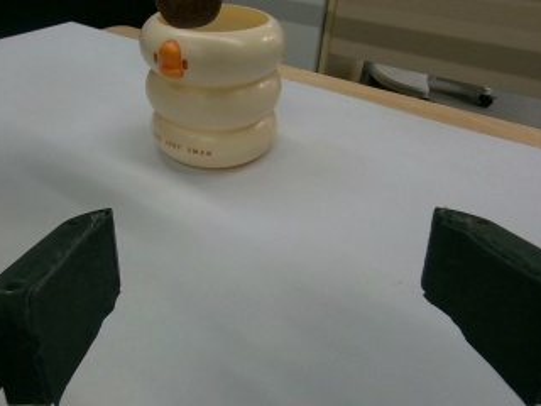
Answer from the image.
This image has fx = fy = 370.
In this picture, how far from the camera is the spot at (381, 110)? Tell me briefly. Maybe 0.384 m.
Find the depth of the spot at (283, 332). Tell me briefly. 0.182 m or so.
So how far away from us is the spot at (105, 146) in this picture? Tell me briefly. Estimated at 0.295 m.
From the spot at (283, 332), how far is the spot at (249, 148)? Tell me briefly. About 0.142 m, straight-line.
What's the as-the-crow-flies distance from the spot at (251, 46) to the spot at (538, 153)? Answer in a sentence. My estimate is 0.273 m.
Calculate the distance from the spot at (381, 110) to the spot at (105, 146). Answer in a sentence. It comes to 0.269 m.
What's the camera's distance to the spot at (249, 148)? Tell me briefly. 0.275 m.
